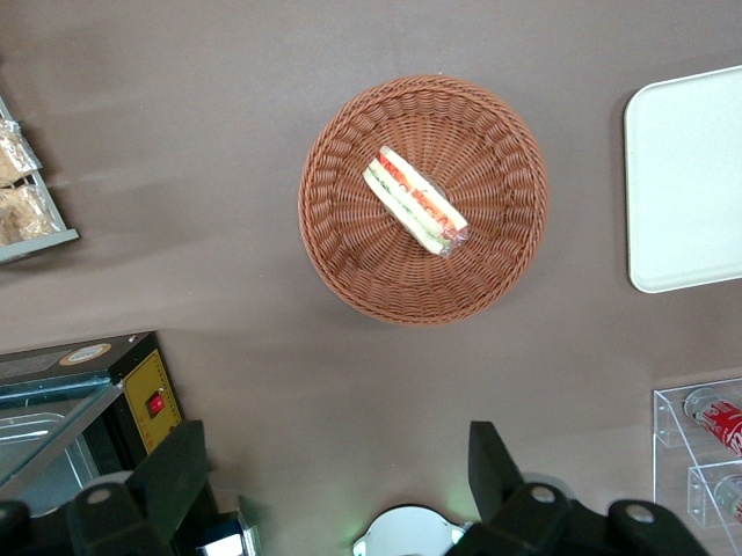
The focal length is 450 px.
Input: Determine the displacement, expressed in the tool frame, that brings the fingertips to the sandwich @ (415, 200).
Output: Right 59 mm; up 87 mm; forward 343 mm.
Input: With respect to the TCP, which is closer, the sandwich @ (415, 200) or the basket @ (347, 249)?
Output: The sandwich.
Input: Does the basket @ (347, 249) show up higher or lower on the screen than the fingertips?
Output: Higher.
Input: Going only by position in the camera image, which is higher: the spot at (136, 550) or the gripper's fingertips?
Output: The gripper's fingertips.
